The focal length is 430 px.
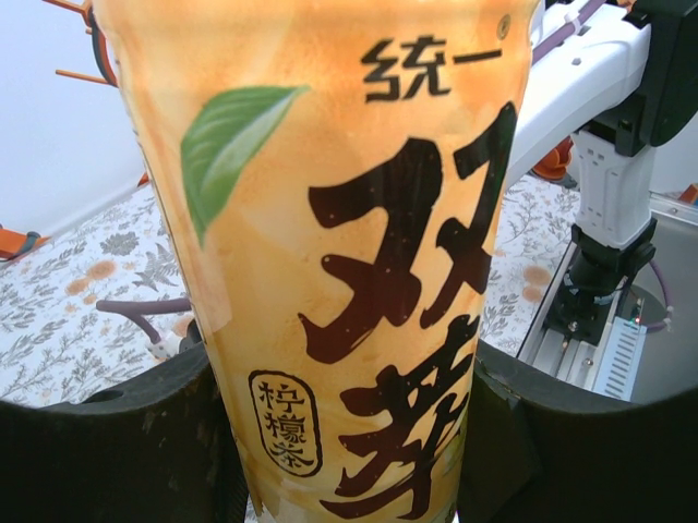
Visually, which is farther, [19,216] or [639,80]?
[19,216]

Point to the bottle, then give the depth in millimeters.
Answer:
(349, 251), 52 millimeters

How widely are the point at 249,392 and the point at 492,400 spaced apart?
0.043 meters

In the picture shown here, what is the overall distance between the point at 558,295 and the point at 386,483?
23.69 inches

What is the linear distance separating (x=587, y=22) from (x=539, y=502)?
0.282m

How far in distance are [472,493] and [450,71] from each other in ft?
0.273

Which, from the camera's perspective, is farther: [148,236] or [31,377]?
[148,236]

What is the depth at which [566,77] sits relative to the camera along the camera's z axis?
23.8 cm

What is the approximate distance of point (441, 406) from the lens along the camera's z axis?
7.4 cm

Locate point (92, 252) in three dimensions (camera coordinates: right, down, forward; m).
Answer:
(-0.406, -0.016, 0.681)

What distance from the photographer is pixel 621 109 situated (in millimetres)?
290

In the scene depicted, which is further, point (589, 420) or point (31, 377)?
point (31, 377)

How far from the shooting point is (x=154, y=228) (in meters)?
0.719

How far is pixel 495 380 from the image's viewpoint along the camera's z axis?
0.081 metres

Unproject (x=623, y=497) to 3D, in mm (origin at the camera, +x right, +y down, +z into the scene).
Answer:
(31, 26, 47)

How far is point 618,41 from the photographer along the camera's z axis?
235 millimetres

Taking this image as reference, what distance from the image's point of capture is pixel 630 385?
1.680 ft

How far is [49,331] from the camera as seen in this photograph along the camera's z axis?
1.873 feet
